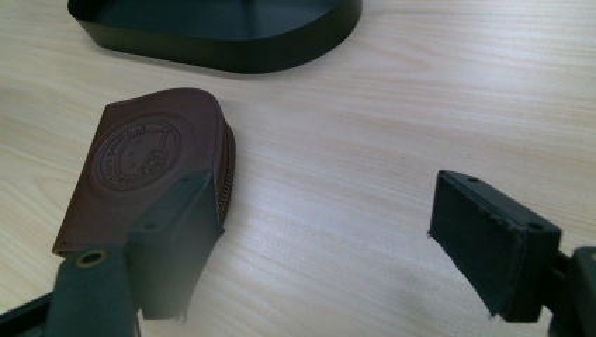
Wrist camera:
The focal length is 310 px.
Query: Which of the spot at pixel (547, 170) and the spot at pixel (235, 58) is at the greater distance from the camera? Use a full sentence.
Result: In terms of distance to the camera, between the spot at pixel (547, 170) and the spot at pixel (235, 58) the larger belongs to the spot at pixel (235, 58).
Query: Which of the spot at pixel (134, 139) and the spot at pixel (418, 221) is at the greater distance from the camera? Use a full sentence.
Result: In terms of distance to the camera, between the spot at pixel (134, 139) and the spot at pixel (418, 221) the larger belongs to the spot at pixel (134, 139).
Query: Which of the spot at pixel (28, 295) and the spot at pixel (312, 288) is at the greater distance from the camera? Use a full sentence.
Result: In terms of distance to the camera, between the spot at pixel (28, 295) and the spot at pixel (312, 288) the larger belongs to the spot at pixel (28, 295).
Query: How far does the camera sit from the spot at pixel (235, 174)? Use a full sentence.
Result: The spot at pixel (235, 174) sits 18.5 cm from the camera.
Query: Estimate the true distance between the spot at pixel (235, 174) and the spot at pixel (134, 139). Use a full sentence.
Result: As the crow flies, the spot at pixel (235, 174) to the spot at pixel (134, 139) is 6.1 cm.
